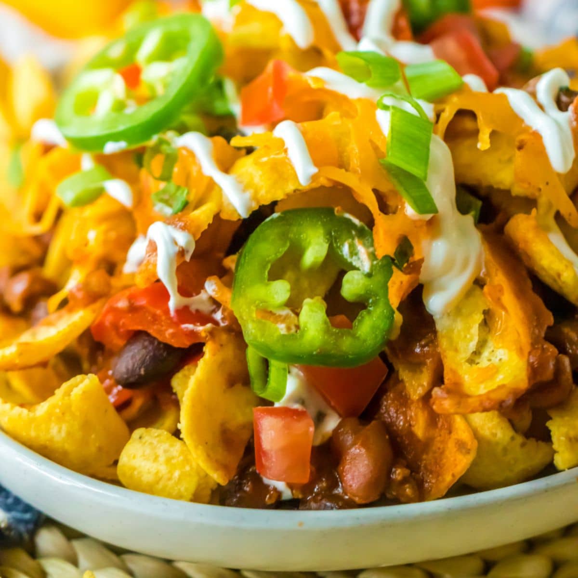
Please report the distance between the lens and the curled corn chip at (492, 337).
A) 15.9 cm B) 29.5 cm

A)

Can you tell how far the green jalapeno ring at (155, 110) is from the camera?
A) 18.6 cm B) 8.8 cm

A)

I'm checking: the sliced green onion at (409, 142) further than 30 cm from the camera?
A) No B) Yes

A)

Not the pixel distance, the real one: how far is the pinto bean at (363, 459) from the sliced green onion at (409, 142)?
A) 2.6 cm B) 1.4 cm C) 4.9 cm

C)

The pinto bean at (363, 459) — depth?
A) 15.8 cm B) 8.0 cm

A)

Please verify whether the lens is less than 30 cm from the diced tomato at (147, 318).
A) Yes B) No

A)

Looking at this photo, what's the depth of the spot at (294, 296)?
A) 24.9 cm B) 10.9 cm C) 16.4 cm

C)

